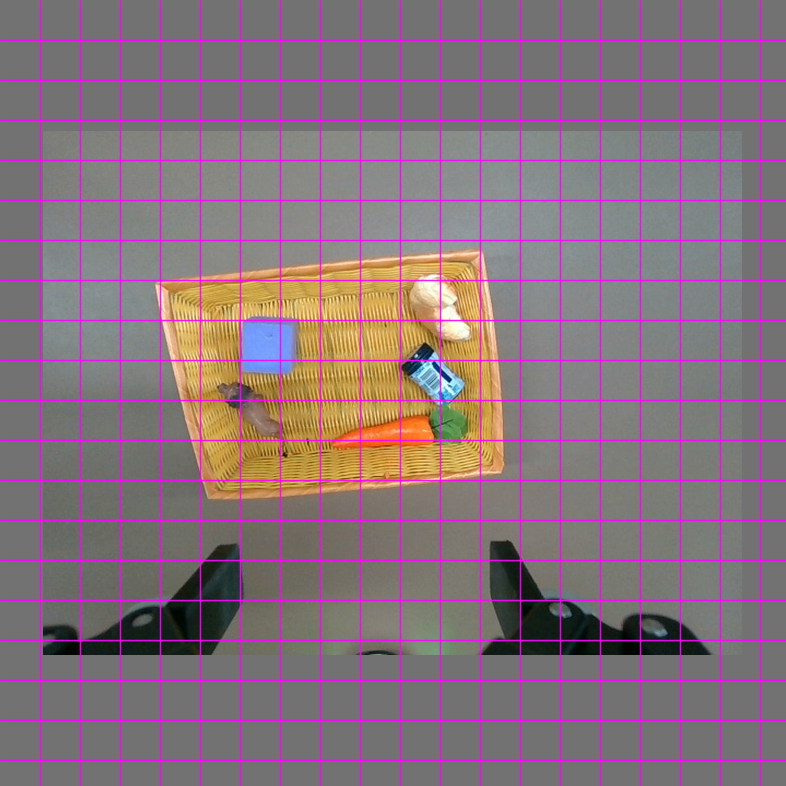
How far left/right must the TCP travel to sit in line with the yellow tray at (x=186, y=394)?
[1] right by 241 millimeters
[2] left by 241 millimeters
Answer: [2] left by 241 millimeters
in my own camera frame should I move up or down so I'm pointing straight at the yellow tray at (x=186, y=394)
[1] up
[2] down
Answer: [1] up
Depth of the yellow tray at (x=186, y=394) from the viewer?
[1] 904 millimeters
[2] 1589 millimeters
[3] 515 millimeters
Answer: [3] 515 millimeters
